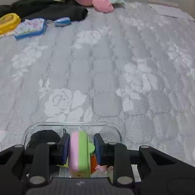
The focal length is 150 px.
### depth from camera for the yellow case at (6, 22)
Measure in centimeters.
62.8

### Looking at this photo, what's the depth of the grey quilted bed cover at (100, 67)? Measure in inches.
18.0

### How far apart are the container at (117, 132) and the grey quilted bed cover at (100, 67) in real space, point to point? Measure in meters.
0.219

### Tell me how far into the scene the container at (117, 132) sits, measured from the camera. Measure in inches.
12.8

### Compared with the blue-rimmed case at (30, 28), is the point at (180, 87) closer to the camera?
yes

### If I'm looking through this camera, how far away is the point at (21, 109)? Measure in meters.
0.357

